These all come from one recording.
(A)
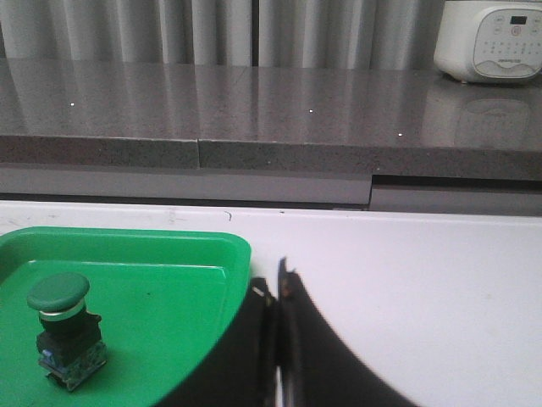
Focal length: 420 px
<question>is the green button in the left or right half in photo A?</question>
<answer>left</answer>
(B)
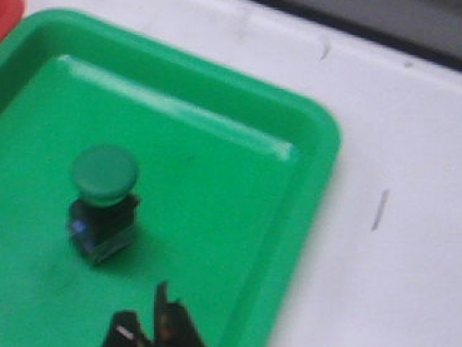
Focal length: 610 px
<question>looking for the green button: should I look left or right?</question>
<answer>left</answer>
